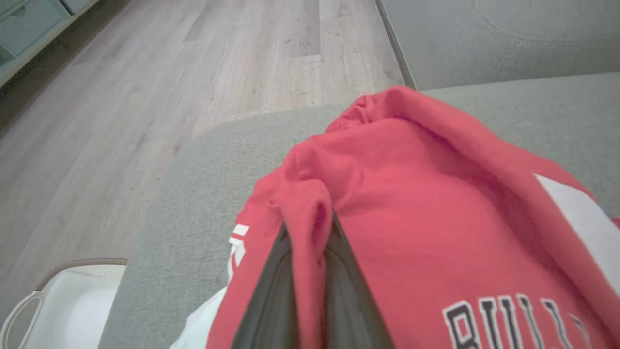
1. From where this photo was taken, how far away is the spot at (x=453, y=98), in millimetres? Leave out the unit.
230
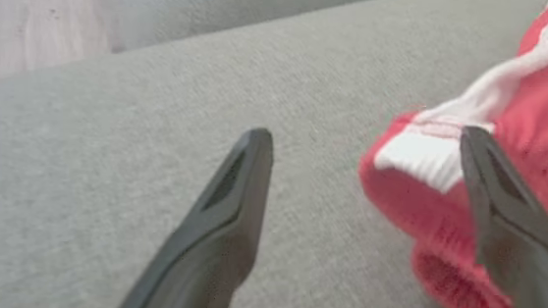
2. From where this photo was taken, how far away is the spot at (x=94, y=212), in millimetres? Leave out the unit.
182
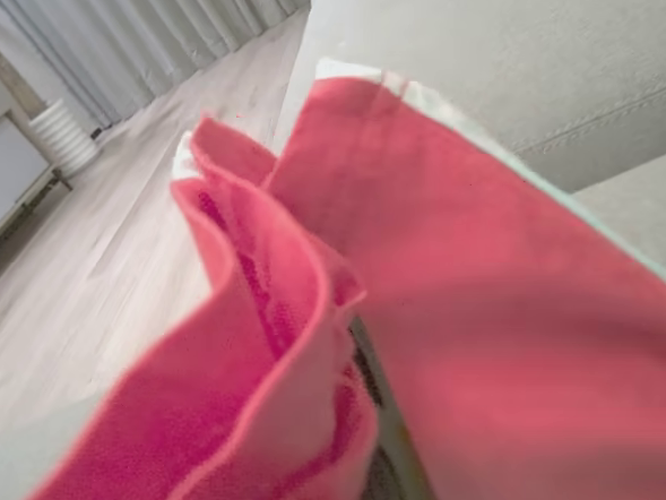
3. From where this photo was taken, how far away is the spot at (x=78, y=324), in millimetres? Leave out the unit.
1478
